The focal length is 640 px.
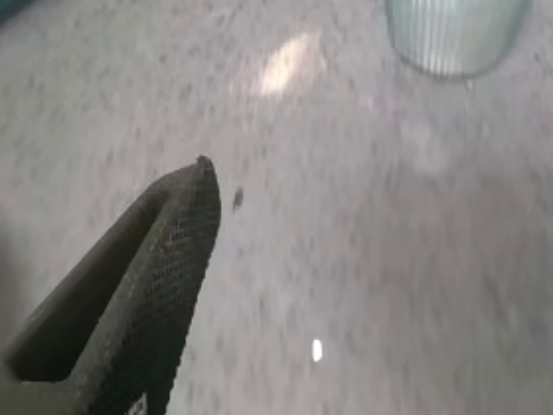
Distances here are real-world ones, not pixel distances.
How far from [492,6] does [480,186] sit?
0.284ft

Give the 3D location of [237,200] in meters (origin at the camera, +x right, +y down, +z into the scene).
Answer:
(-0.017, -0.003, 0.328)

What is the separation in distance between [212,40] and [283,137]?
7.3 cm

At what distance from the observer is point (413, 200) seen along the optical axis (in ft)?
1.025

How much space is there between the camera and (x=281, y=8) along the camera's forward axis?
14.48 inches

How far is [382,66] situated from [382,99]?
0.83 inches

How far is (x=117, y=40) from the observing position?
0.375 metres

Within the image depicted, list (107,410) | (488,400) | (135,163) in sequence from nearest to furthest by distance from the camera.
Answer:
(107,410), (488,400), (135,163)

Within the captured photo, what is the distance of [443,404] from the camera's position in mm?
275

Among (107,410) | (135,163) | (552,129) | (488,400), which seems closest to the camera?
(107,410)

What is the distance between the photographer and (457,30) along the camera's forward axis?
0.965 ft

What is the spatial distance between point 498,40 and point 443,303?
0.133m

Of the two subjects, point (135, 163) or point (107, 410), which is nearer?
point (107, 410)

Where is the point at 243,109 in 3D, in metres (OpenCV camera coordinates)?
(-0.015, -0.051, 0.347)

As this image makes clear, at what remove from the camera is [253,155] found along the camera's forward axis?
13.22 inches

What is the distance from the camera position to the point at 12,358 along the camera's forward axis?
0.085 meters

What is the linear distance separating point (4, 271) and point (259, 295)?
4.85 inches

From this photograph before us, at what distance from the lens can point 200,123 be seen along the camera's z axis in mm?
348

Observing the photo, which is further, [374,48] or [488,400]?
[374,48]

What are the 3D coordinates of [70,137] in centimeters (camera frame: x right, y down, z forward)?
(-10.4, -3.6, 35.6)

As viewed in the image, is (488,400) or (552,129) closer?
(488,400)

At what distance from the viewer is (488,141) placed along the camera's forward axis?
31.8 centimetres

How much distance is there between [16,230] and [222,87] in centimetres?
12.3
